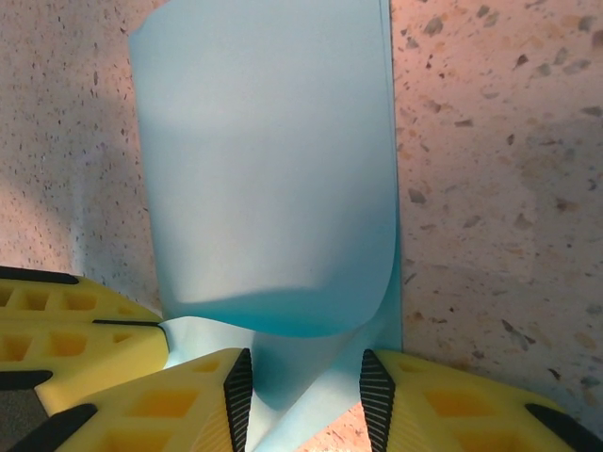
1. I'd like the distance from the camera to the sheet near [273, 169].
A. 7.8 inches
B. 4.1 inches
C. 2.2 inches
B. 4.1 inches
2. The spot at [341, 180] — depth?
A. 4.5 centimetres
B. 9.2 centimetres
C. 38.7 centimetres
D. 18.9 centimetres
B. 9.2 centimetres
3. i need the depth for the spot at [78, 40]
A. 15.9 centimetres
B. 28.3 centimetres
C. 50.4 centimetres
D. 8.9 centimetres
A. 15.9 centimetres
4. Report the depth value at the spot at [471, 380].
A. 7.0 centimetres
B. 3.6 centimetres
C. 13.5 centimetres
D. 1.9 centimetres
A. 7.0 centimetres
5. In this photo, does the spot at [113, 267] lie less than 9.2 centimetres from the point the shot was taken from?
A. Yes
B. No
B. No
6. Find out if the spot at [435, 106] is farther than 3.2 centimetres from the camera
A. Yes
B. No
A. Yes
